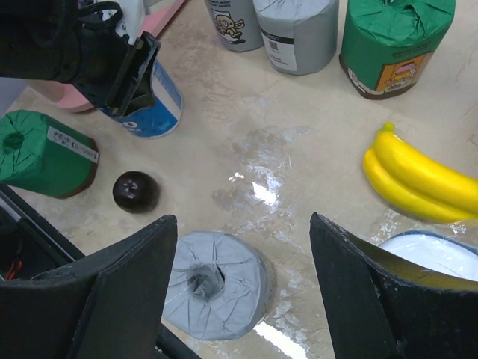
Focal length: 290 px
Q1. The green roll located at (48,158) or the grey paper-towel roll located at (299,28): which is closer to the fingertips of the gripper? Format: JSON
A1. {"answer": "grey paper-towel roll"}

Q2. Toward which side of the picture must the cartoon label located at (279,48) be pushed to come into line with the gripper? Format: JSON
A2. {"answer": "left"}

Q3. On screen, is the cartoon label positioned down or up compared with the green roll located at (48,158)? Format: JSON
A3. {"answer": "up"}

